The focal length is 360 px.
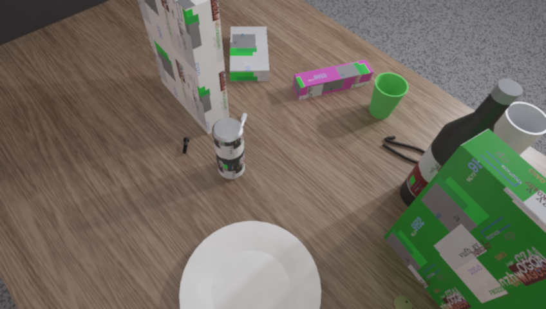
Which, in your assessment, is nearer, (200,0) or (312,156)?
(200,0)

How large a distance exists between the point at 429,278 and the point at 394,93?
401 millimetres

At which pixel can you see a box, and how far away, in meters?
[248,54], 0.855 meters

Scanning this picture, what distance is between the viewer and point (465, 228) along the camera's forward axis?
45.8 centimetres

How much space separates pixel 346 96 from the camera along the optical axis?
840mm

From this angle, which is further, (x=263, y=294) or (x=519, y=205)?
(x=263, y=294)

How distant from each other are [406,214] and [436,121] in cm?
34.6

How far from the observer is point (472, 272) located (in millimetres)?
481

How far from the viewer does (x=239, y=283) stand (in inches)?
23.28

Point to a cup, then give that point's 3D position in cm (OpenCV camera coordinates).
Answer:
(383,100), at (23.3, -11.4, 75.1)

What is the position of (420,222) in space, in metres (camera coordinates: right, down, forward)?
(0.222, 0.102, 0.535)

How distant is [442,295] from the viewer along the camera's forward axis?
568mm

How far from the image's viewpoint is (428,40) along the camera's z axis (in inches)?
79.54

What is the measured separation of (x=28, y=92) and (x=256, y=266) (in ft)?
2.15

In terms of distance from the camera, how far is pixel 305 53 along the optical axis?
0.92 meters

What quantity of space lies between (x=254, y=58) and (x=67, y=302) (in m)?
0.61

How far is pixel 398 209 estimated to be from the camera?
68.3 centimetres

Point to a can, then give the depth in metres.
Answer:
(229, 147), 0.609 metres

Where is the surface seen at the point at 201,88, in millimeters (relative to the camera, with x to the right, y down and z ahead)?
(-130, -121, 649)

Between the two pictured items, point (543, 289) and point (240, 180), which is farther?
point (240, 180)
